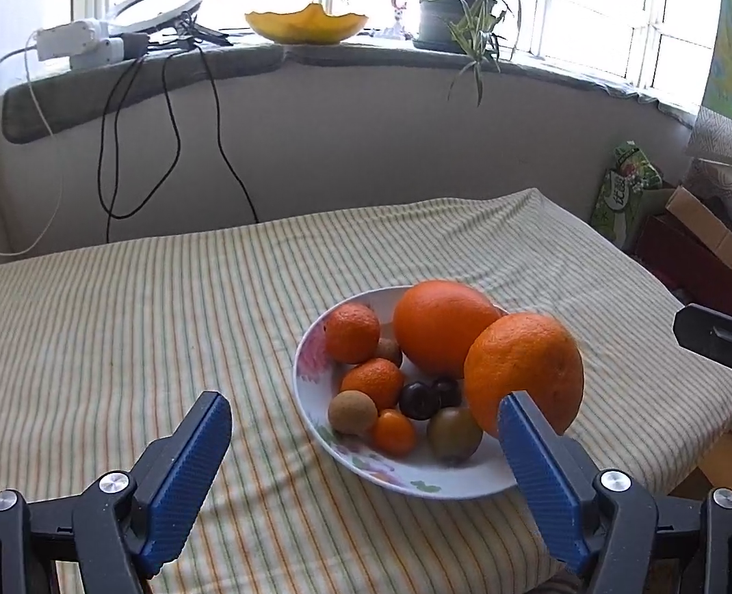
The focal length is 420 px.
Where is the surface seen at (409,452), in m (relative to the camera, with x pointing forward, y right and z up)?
(0.234, 0.025, -0.092)

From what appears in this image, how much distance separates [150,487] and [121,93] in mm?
555

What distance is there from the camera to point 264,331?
0.33 meters

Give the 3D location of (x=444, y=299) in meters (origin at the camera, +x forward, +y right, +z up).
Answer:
(0.263, 0.050, -0.002)

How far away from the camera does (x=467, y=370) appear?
0.732ft

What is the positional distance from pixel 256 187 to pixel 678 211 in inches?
32.70

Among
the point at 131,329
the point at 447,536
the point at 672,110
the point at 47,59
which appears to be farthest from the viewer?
the point at 672,110

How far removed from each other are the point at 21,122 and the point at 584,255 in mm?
764

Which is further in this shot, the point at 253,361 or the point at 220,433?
the point at 253,361

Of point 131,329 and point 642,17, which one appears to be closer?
point 131,329

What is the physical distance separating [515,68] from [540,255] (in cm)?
38.9

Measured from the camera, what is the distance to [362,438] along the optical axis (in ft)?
0.77

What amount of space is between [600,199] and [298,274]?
0.81m

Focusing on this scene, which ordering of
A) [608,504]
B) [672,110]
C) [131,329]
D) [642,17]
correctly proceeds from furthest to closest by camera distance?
[642,17], [672,110], [131,329], [608,504]

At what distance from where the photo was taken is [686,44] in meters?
1.32

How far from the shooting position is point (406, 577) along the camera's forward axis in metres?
0.18

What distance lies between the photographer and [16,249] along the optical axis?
0.48 metres

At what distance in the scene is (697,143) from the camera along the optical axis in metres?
0.85

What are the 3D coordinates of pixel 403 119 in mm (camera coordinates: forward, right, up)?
(613, 58, 277)

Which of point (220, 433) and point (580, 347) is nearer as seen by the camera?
point (220, 433)

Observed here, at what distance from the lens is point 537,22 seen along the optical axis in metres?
1.34

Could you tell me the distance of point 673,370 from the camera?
30.5 cm

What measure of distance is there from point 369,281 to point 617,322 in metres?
0.25
